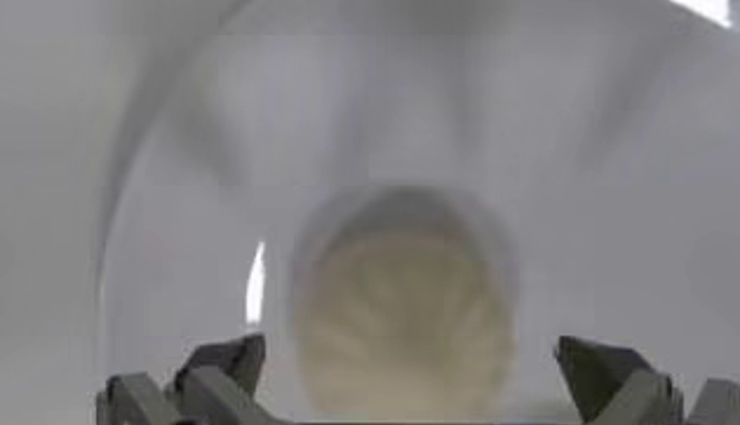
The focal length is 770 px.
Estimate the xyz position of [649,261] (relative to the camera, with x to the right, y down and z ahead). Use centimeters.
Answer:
(11.3, 2.0, 31.0)

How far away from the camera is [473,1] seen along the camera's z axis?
280 mm

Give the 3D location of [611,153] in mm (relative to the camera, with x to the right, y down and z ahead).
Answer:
(95, -23, 301)

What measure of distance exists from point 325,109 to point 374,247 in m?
0.056

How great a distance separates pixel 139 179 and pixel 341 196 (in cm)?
7.4

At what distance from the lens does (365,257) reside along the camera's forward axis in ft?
0.967

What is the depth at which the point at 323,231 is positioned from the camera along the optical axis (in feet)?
0.964

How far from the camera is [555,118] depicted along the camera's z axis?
296 millimetres

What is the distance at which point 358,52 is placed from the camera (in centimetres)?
27.9

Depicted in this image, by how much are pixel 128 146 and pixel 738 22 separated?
0.236 meters

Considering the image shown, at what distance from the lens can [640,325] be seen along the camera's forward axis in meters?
0.313

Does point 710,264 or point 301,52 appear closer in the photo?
point 301,52

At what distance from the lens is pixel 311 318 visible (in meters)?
0.294

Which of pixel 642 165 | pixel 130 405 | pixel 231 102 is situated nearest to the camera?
pixel 130 405

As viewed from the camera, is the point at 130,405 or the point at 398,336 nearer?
the point at 130,405

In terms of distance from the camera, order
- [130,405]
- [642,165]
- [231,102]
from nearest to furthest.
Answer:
[130,405] → [231,102] → [642,165]

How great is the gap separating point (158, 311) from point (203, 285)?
0.018 m

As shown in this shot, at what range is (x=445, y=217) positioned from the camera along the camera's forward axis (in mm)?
299

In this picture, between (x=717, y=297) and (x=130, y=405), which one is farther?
(x=717, y=297)

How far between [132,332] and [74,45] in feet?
0.355

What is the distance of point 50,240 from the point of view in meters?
0.291

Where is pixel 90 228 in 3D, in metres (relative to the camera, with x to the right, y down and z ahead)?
(-0.105, 0.006, 0.292)

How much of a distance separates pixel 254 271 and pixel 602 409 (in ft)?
0.475
